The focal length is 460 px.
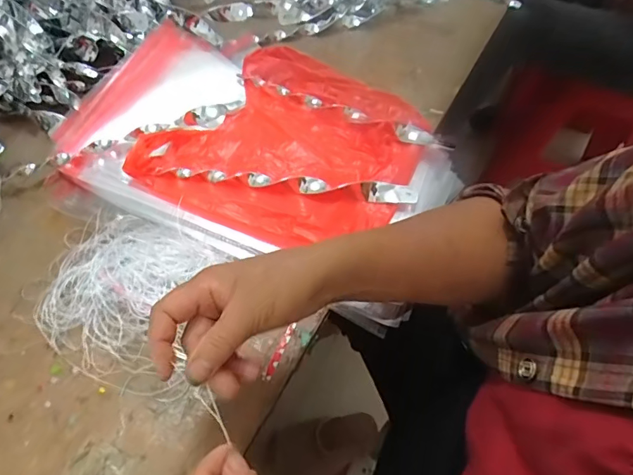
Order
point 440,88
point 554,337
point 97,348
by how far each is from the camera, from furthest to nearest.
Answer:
point 440,88 > point 97,348 > point 554,337

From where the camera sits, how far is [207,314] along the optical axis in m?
0.319

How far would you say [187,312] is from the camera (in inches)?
12.12

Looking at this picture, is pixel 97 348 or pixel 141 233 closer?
pixel 97 348

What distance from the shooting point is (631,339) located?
0.814ft

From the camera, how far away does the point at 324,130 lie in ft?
1.832

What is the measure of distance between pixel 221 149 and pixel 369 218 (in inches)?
7.56

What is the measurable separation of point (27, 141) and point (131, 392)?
0.359 metres

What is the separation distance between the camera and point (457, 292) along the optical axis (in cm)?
37.6

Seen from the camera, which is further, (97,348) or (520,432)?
(97,348)

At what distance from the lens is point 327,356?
1.037 m

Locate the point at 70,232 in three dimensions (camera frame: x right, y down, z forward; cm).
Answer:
(-26.0, -0.6, 46.2)

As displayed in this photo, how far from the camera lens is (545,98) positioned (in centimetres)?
143.2

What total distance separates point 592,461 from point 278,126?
1.387ft

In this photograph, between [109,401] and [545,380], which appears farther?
[109,401]

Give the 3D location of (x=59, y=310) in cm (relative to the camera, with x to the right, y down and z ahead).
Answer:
(-23.5, 6.6, 40.5)

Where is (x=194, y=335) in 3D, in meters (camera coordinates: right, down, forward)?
(-0.085, 0.067, 0.312)

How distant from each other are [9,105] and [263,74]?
0.333 metres

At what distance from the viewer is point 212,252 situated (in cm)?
44.7

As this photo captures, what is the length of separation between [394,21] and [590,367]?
635mm

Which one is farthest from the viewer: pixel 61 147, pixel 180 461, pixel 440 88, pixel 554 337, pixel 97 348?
pixel 440 88

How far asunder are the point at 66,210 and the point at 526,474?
0.456 meters

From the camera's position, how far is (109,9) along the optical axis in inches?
22.86
